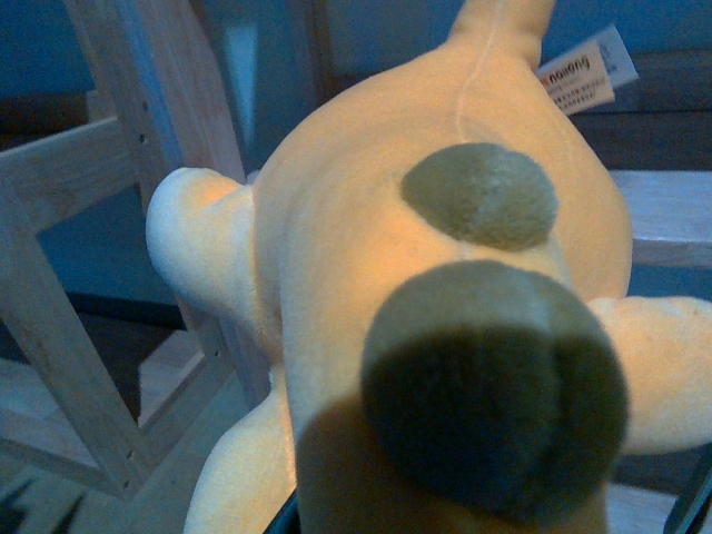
**Question:** Estimate depth: the brownish nub at pixel [494, 384].
(a) 0.06m (b) 0.02m (c) 0.12m (d) 0.04m
**Answer:** a

**Question:** closer to camera: the surface at [565, 444] or the surface at [283, 491]?
(a) the surface at [283, 491] (b) the surface at [565, 444]
**Answer:** b

**Question:** Identify whichever of the surface at [596, 362] and the surface at [228, 306] lies farther from the camera.
(a) the surface at [596, 362] (b) the surface at [228, 306]
**Answer:** b

**Question:** Tell me how far it is between the surface at [345, 424] and the surface at [596, 362].
(a) 0.07m (b) 0.04m
**Answer:** b

